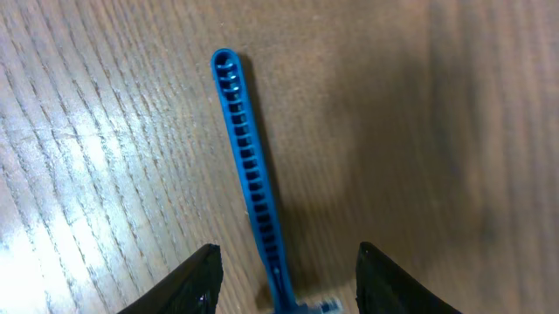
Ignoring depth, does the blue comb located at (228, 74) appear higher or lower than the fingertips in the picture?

The blue comb located at (228, 74) is higher in the picture.

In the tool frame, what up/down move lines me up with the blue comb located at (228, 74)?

It's 0.05 m up.

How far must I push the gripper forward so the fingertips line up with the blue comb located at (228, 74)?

0.04 m ahead.

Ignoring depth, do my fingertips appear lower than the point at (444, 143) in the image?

Yes.

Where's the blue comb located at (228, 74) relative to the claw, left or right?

It's left for the blue comb located at (228, 74).

